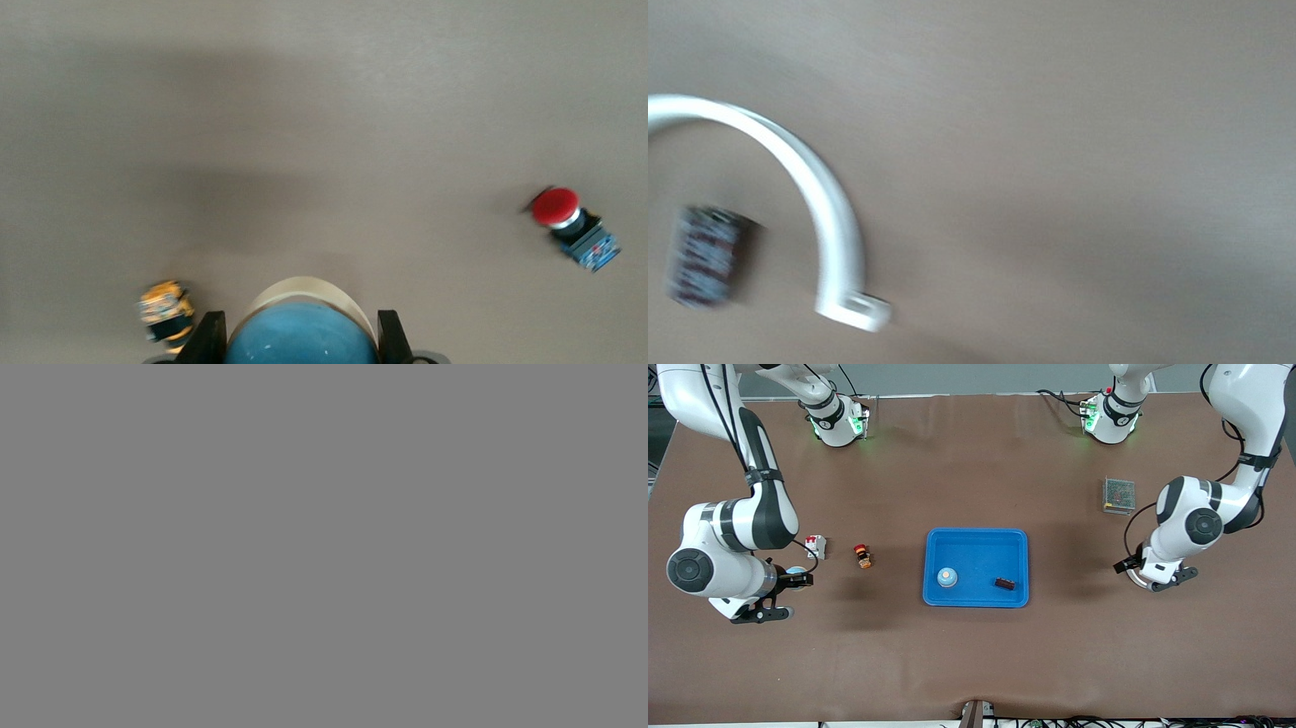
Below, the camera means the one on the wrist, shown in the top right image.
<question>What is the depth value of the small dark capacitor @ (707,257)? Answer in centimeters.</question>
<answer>24.3 centimeters</answer>
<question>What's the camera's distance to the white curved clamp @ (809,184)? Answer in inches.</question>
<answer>9.2 inches</answer>
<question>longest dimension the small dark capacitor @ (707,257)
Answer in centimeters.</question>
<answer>5.2 centimeters</answer>
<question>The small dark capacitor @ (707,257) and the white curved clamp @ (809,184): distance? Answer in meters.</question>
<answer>0.065 meters</answer>
